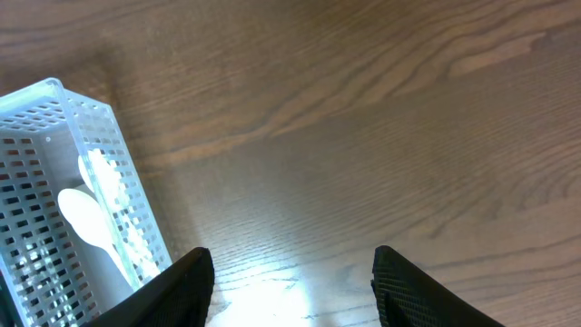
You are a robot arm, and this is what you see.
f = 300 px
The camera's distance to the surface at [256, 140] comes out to 36 cm.
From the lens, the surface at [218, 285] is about 37 cm away.
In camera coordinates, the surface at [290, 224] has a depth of 36 cm.
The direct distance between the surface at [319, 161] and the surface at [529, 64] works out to 27 cm.
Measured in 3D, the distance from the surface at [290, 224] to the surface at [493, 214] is 25 cm.
